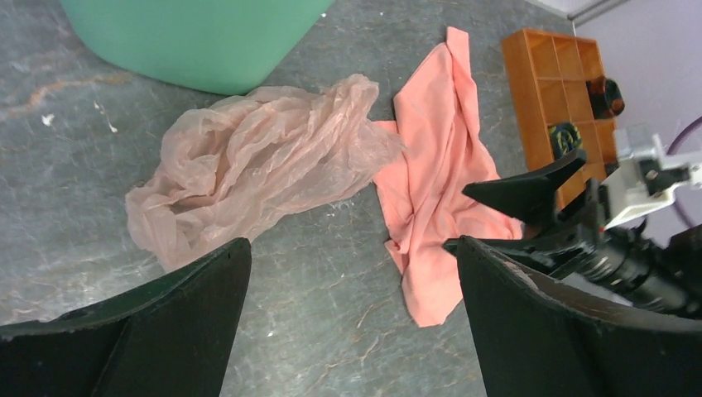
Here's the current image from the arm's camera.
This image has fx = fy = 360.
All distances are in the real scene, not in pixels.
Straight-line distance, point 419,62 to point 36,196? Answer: 19.1 inches
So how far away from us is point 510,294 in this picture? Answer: 3.8 inches
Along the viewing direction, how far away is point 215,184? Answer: 11.7 inches
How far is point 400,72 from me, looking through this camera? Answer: 20.5 inches
